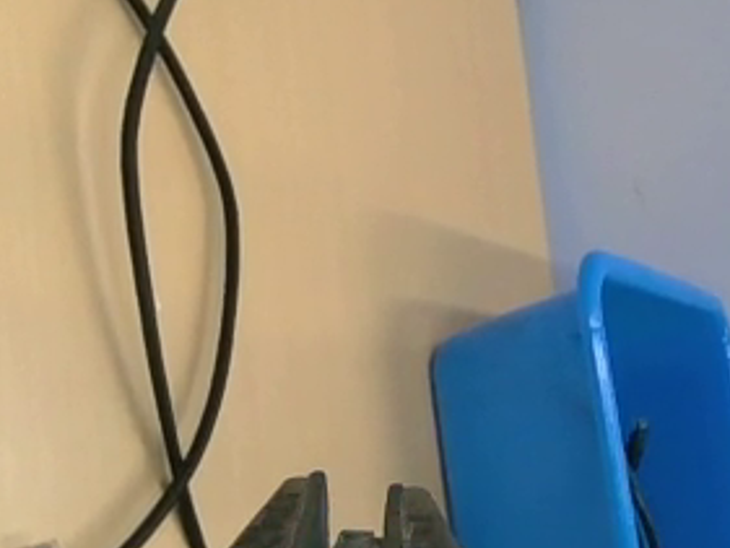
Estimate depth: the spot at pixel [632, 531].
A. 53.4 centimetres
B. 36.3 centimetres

A. 53.4 centimetres

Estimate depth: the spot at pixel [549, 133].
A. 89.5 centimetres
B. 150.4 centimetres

A. 89.5 centimetres

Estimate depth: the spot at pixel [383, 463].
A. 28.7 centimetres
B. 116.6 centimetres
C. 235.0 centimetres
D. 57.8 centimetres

D. 57.8 centimetres

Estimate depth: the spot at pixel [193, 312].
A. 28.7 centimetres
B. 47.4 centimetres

B. 47.4 centimetres

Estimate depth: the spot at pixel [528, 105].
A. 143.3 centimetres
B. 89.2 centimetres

B. 89.2 centimetres

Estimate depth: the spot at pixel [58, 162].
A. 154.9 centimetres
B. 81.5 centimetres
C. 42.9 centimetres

C. 42.9 centimetres

